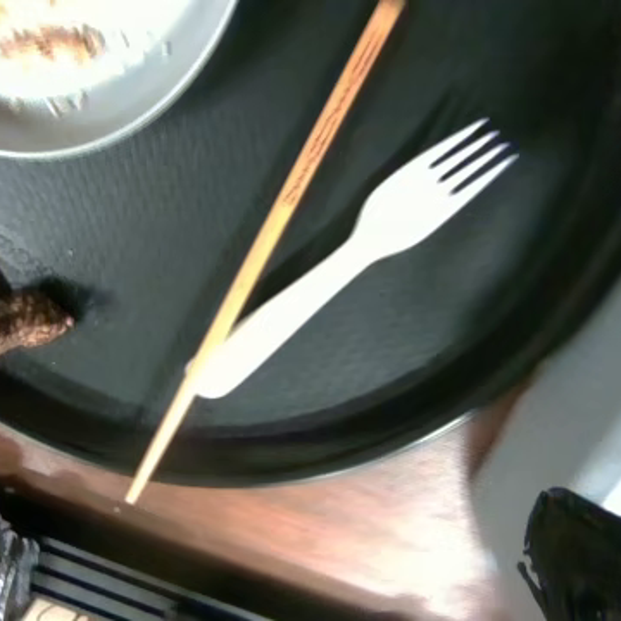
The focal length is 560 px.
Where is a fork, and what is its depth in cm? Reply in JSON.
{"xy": [421, 195], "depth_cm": 20.2}
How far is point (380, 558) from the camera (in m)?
0.296
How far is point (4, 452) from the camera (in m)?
0.322
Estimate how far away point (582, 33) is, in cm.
17.6
